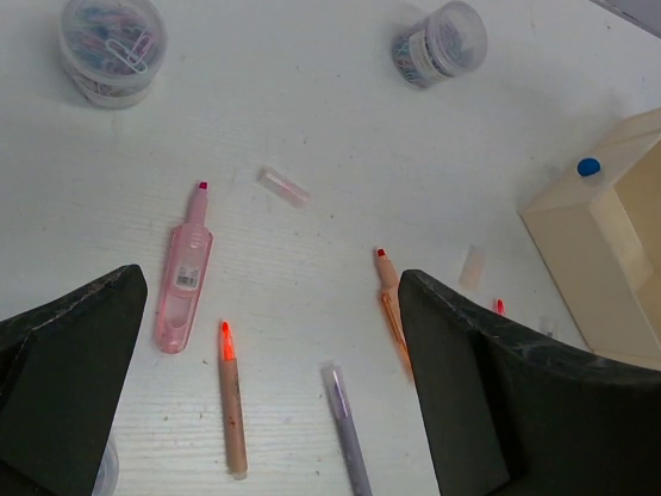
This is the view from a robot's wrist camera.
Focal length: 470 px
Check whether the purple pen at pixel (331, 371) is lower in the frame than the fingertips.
yes
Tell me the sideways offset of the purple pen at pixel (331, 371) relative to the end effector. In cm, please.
right by 4 cm
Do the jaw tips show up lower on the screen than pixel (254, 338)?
no
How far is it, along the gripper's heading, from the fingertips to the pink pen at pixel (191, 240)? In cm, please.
11 cm
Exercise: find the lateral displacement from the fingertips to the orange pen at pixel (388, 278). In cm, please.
right by 9 cm
